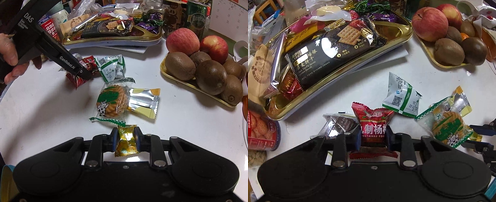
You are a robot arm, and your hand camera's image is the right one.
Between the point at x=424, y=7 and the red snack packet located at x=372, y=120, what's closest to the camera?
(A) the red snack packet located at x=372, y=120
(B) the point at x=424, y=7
A
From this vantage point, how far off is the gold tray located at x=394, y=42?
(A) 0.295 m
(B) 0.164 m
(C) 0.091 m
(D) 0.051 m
B
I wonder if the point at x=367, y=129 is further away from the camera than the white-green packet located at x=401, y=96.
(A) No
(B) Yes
A
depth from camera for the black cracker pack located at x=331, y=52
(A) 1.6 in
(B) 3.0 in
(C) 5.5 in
C
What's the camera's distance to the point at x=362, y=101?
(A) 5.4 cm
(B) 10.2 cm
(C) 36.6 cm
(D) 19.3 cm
D
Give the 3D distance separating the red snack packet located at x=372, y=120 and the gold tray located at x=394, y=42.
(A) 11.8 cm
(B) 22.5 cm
A
